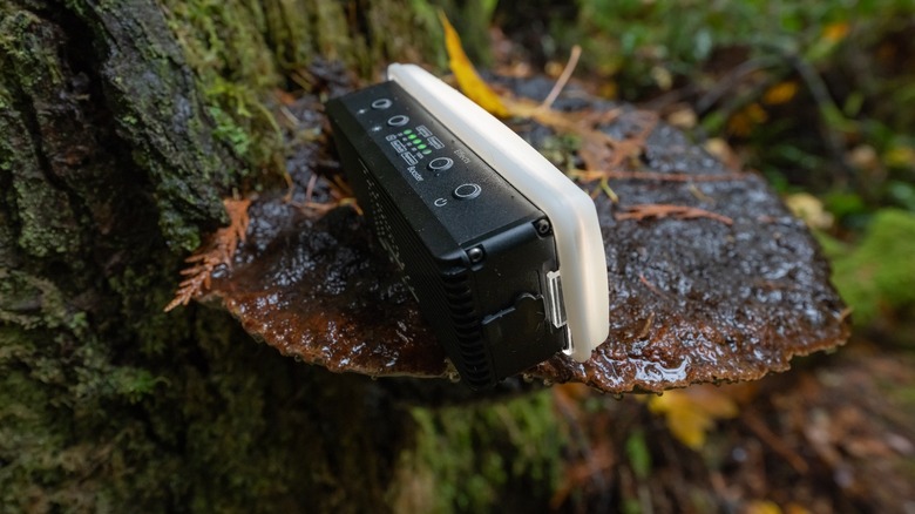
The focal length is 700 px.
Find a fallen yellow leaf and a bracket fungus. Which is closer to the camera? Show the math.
Fallen yellow leaf: at (469, 73), depth ~ 30.7 cm
Bracket fungus: at (657, 268), depth ~ 25.2 cm
Comparison: 25.2 < 30.7
Closer to the camera: bracket fungus
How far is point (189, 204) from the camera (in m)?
0.252
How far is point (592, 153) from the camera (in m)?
0.306
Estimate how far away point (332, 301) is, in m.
0.237
